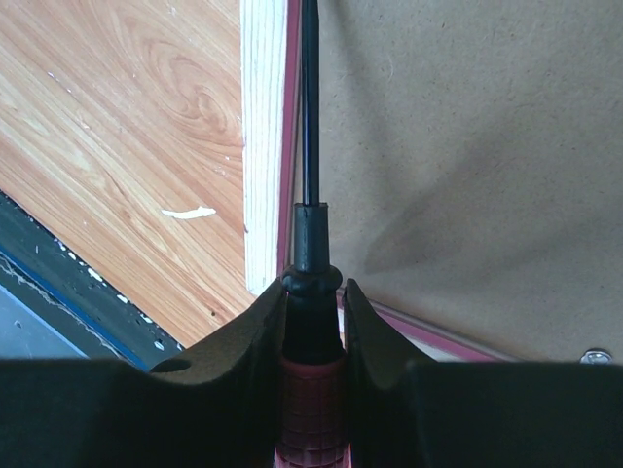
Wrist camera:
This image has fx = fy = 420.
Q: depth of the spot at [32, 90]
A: I'd estimate 0.198 m.
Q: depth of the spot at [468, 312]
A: I'd estimate 0.149 m.
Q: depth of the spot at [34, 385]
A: I'd estimate 0.034 m.
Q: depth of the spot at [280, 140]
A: I'd estimate 0.145 m.
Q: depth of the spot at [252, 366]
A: I'd estimate 0.077 m.
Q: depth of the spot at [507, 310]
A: I'd estimate 0.141 m.
